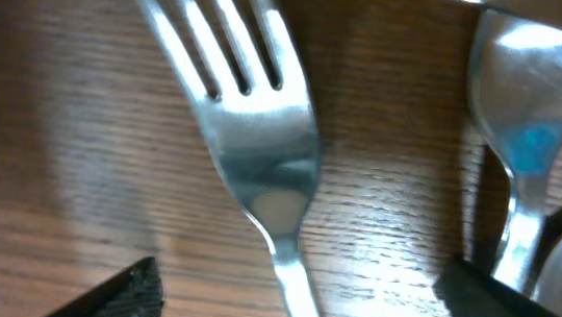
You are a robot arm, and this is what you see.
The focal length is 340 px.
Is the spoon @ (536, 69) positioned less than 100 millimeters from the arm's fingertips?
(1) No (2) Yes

(2)

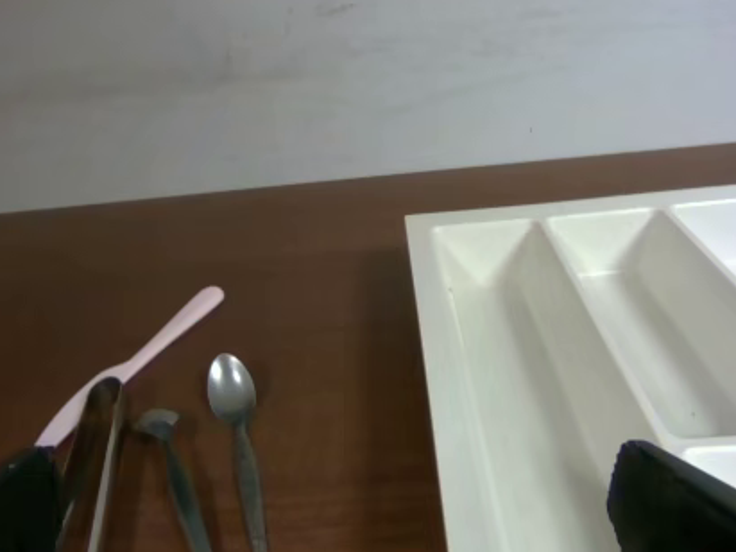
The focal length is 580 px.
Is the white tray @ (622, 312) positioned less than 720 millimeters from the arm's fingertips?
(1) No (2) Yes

(2)

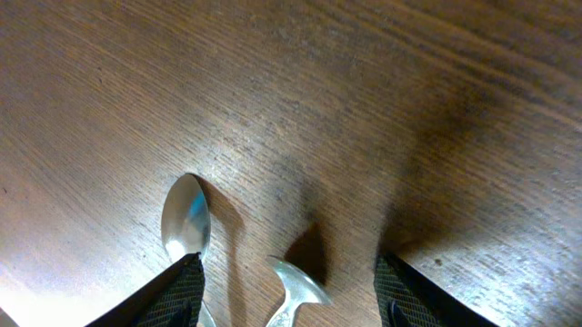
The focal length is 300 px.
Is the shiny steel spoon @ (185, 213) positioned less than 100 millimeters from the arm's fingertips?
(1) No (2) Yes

(2)

